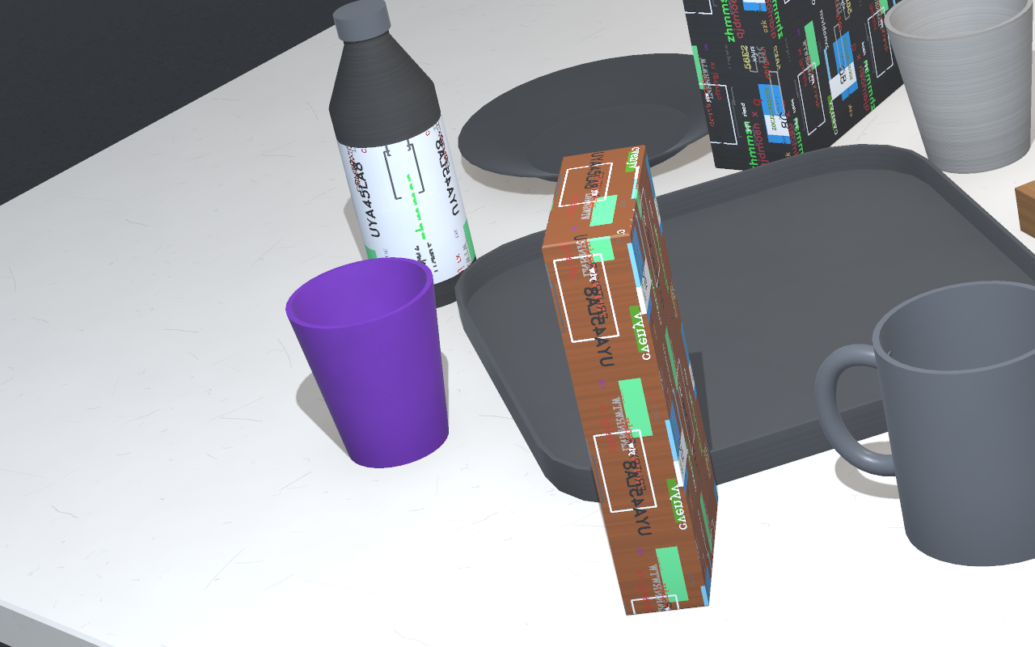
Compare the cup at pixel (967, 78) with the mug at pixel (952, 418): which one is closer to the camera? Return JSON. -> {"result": "mug"}
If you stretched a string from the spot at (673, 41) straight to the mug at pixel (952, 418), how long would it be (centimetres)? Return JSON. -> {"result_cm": 72.5}
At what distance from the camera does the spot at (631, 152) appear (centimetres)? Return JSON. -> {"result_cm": 118.3}
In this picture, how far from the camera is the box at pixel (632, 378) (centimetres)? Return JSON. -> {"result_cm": 113.8}
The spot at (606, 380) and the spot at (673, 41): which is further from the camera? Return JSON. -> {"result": "spot at (673, 41)"}
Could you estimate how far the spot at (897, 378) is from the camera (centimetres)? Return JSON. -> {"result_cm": 114.7}
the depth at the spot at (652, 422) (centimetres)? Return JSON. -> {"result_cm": 114.7}
